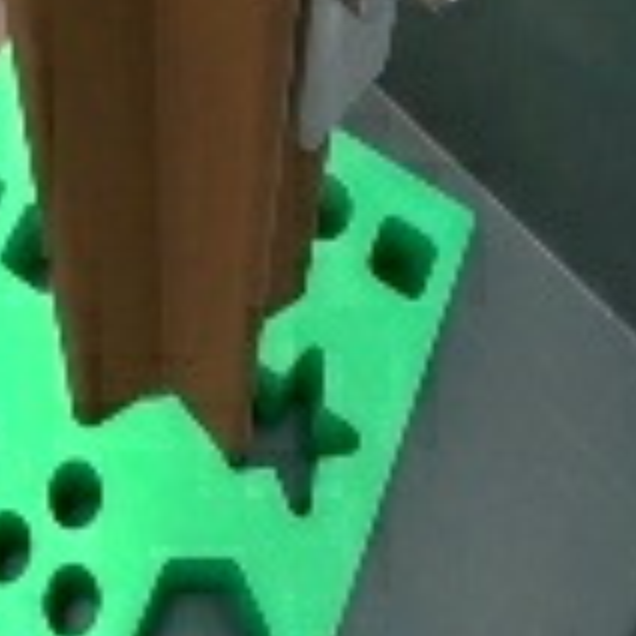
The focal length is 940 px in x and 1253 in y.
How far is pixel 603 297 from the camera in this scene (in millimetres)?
500

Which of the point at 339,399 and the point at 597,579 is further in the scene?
the point at 597,579

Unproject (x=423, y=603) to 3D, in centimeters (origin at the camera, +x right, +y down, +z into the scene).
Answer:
(4.5, 9.4, 44.1)

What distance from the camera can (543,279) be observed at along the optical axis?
19.68 inches

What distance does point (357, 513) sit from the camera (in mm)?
397

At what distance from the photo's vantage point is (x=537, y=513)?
0.462 m

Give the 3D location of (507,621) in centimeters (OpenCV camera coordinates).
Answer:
(8.1, 9.9, 44.4)

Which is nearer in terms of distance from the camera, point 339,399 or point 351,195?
point 339,399

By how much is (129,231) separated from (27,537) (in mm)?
273

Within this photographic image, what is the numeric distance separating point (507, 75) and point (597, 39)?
49 mm

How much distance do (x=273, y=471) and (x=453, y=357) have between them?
12.3 centimetres

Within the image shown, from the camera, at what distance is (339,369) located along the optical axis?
1.359ft

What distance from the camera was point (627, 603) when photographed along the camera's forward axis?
0.456m

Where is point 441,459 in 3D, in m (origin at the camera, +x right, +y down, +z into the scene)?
(0.056, 0.048, 0.462)

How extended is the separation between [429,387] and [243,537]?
0.127 metres

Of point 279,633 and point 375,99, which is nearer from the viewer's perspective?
point 279,633

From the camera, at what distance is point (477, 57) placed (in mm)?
481

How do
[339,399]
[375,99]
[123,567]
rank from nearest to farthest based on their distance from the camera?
1. [123,567]
2. [339,399]
3. [375,99]

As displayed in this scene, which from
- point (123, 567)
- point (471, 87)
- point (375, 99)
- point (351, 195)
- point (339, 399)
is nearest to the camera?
point (123, 567)

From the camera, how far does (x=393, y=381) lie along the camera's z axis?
417mm

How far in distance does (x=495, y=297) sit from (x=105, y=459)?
212 mm

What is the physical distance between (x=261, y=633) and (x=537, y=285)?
20.3 cm

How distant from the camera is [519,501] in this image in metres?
0.462
